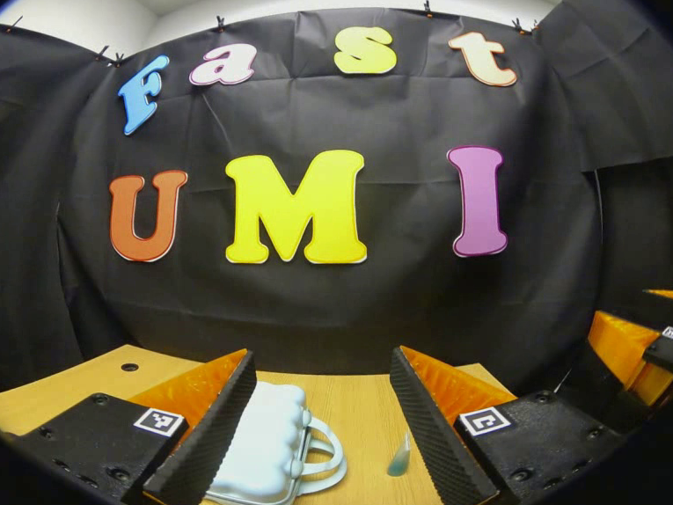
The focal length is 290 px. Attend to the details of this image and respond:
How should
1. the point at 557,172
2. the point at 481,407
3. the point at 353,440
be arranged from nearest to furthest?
the point at 481,407, the point at 353,440, the point at 557,172

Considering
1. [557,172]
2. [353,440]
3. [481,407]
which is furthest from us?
[557,172]

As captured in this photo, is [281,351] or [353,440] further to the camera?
[281,351]

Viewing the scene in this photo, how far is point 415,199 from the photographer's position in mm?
654

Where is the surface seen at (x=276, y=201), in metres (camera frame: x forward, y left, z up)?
(0.659, 0.146, 0.139)

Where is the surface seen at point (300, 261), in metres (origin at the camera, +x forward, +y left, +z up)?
(0.667, 0.087, -0.026)

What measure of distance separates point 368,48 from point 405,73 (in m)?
0.153

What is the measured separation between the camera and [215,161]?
66.1cm

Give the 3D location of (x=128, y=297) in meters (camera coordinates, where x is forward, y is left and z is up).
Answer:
(0.680, 0.643, -0.175)

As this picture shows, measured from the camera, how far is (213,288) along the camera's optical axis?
674 mm

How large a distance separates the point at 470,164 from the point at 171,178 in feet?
2.689

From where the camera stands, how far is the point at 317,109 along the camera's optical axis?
64.5 centimetres

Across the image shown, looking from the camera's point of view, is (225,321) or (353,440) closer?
(353,440)

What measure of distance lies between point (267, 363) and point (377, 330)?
31.5 centimetres

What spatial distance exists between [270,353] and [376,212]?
0.497 m

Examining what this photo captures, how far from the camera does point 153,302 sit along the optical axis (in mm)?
681

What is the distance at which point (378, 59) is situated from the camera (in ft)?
2.082

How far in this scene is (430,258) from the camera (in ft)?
2.167

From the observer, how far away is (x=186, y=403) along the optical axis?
7.8cm

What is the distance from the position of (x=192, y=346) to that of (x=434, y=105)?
1.038m

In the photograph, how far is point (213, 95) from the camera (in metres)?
0.644

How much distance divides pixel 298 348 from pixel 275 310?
13.3 cm
